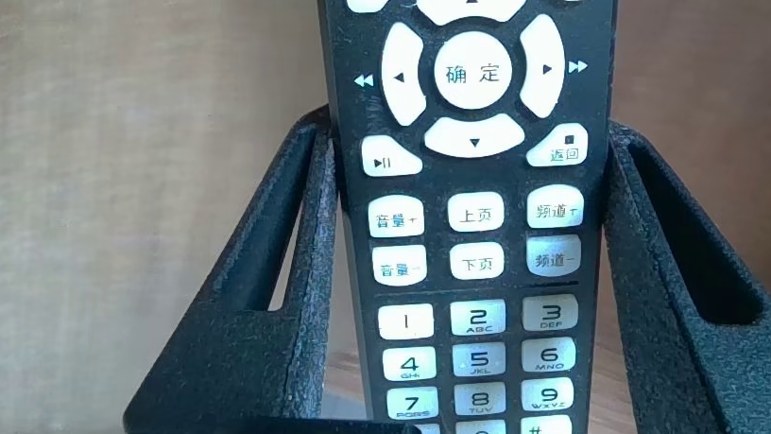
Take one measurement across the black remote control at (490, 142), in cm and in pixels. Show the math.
True size ≈ 4.5 cm
Edges: (338, 142), (605, 142)
Apparent size = 605 - 338 = 267 px
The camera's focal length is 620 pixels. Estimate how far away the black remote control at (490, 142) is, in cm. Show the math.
Depth = focal length · true size / apparent size = 620 · 4.5 / 267 = 10.4 cm
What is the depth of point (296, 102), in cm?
14.5
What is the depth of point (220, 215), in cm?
15.6
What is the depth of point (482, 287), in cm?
11.2
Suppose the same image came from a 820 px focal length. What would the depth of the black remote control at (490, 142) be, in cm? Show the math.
Depth = focal length · true size / apparent size = 820 · 4.5 / 267 = 13.8 cm
